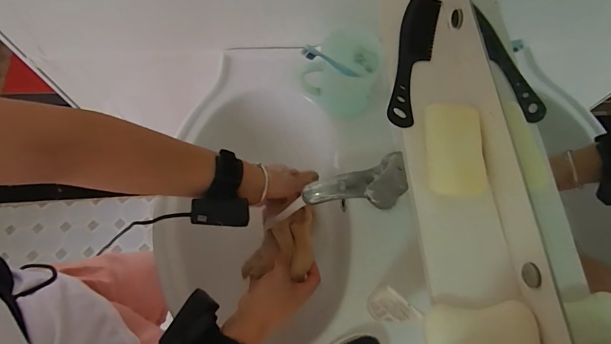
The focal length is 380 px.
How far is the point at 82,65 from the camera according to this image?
0.70 m

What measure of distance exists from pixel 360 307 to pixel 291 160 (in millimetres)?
283

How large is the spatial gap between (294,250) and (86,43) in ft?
1.68

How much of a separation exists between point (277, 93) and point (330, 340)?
40.2 cm

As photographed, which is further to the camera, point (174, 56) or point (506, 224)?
point (174, 56)

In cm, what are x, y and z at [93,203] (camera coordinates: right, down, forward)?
(-77.1, 11.5, 137.4)

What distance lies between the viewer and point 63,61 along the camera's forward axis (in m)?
0.69

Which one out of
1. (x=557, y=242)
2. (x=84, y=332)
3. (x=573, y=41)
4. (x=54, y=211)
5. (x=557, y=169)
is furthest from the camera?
(x=54, y=211)

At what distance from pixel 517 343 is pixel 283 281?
0.28 metres

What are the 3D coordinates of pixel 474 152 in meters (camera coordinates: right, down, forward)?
(0.164, -0.019, 0.361)

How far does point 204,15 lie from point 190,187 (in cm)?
30.2

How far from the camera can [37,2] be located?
0.57m

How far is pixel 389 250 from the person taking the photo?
566mm

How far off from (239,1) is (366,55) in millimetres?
219

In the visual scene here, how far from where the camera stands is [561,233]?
0.34 m

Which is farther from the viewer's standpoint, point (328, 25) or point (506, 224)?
point (328, 25)

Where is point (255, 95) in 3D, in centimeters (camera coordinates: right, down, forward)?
(-8.8, -13.4, 65.8)

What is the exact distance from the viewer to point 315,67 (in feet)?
1.90

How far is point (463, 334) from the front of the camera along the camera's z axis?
297 mm

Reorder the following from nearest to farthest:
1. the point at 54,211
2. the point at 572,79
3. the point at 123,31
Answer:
the point at 123,31
the point at 572,79
the point at 54,211

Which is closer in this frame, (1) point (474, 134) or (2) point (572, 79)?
(1) point (474, 134)

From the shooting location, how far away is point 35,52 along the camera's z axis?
0.67m

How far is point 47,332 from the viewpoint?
383mm
